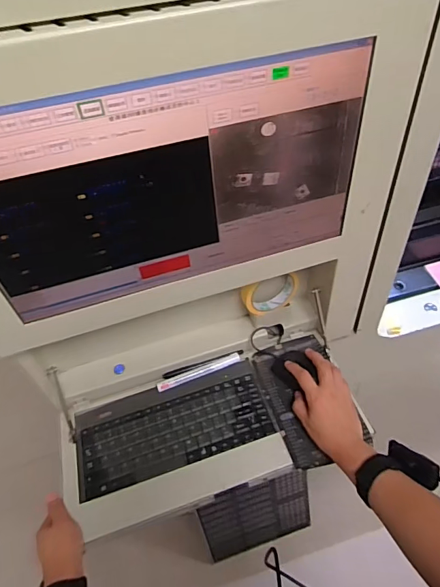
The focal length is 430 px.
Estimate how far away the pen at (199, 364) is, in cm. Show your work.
Opposite edges: (161, 378), (243, 350)
Actual span across the view ≈ 14.5 cm
Span in pixels = √((243 - 161)² + (378 - 350)²) = 87 px
Depth = focal length × actual span / span in pixels = 430 × 14.5 / 87 = 71.7 cm
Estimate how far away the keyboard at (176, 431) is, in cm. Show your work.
Opposite edges: (77, 461), (262, 393)
Actual span across the view ≈ 30.5 cm
Span in pixels = √((262 - 77)² + (461 - 393)²) = 197 px
Depth = focal length × actual span / span in pixels = 430 × 30.5 / 197 = 66.6 cm
